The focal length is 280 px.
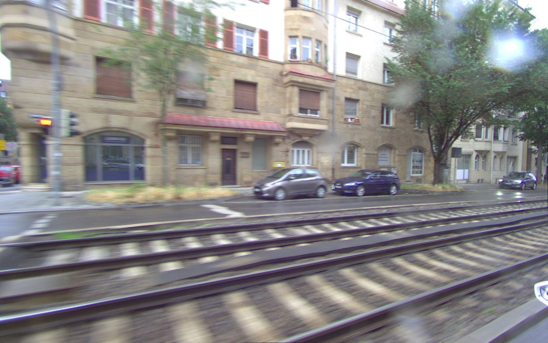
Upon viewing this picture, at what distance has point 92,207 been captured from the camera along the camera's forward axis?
933 centimetres

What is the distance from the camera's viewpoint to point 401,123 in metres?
24.4

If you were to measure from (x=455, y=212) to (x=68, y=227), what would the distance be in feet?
54.4

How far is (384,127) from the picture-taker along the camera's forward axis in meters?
23.4

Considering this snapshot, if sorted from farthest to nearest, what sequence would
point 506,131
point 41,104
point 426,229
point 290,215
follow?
point 506,131
point 41,104
point 290,215
point 426,229

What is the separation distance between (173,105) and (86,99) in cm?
386

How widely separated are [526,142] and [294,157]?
124ft

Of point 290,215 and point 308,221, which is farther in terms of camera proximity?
point 290,215

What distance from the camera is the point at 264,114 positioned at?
1771 cm

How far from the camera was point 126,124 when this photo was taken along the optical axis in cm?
1386

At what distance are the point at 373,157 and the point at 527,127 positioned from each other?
68.7 feet

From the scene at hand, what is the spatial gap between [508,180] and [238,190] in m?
26.5

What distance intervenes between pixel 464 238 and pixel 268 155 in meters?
12.8

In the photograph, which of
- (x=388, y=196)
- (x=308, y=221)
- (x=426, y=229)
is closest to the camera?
(x=426, y=229)

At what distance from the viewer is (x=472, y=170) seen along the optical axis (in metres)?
31.0

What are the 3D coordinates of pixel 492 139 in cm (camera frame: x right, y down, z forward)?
(2510, -377, 3266)

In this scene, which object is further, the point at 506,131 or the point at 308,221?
the point at 506,131

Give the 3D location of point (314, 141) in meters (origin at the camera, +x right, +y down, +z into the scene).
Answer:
(2.74, -2.18, 19.77)

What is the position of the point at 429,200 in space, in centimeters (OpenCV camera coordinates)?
(687, 116, 1255)

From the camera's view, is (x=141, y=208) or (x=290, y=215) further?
(x=141, y=208)

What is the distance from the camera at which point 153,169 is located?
14537 millimetres

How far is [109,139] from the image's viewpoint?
13920 millimetres

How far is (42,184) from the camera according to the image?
41.7 ft
